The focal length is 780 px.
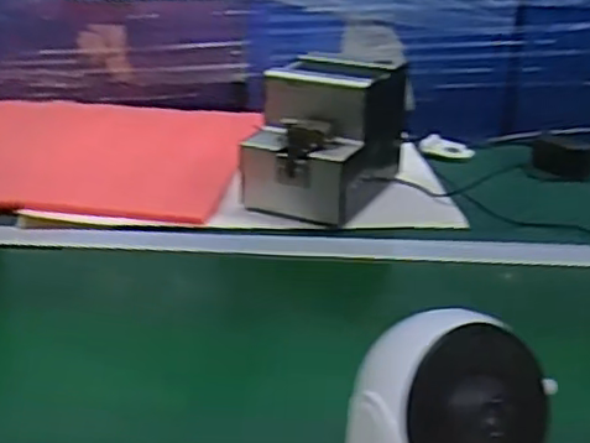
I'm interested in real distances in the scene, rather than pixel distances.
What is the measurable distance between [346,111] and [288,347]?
54.3 cm

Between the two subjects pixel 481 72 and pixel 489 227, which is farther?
pixel 481 72

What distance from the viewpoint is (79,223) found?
836 mm

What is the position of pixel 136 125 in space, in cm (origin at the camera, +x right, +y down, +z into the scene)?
(-24.3, -14.7, 119.5)

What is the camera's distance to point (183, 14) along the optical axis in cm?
116.4

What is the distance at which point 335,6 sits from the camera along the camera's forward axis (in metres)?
1.164

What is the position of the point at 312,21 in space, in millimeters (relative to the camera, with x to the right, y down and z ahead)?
(26, -302, 1177)

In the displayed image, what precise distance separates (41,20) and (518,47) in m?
0.711

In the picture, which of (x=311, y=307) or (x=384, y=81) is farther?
(x=311, y=307)

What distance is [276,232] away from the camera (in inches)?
33.07

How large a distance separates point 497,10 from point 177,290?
26.52 inches

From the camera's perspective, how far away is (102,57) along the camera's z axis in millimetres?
1188

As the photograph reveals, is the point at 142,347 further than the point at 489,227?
Yes

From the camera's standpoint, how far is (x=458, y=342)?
0.418 metres

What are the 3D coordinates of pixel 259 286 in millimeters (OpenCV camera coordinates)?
(-59, 106, 1276)

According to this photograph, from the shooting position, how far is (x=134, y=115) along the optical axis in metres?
1.207

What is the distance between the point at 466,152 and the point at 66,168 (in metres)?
0.575

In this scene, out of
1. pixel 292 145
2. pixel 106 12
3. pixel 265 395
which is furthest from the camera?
pixel 265 395

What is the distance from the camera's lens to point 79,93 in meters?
1.212

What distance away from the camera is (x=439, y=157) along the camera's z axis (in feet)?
3.499

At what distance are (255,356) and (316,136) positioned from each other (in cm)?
56.7

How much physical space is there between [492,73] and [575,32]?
0.437 feet

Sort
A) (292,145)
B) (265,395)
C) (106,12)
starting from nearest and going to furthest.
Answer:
1. (292,145)
2. (106,12)
3. (265,395)
